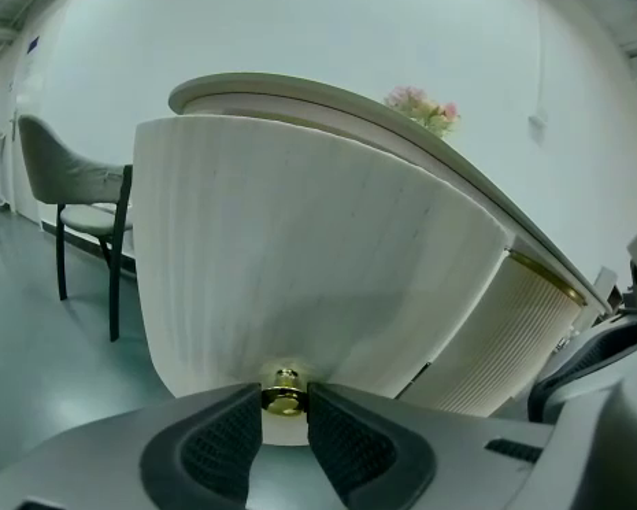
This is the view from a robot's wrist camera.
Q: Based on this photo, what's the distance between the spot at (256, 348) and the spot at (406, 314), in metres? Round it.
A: About 0.09 m apart.
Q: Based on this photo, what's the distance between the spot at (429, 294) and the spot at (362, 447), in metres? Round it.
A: About 0.09 m apart.
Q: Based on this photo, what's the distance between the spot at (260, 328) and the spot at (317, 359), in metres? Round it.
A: About 0.04 m apart.
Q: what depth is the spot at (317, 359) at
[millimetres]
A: 110 mm.
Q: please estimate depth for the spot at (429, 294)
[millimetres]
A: It's roughly 116 mm from the lens.
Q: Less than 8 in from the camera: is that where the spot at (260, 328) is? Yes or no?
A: Yes.
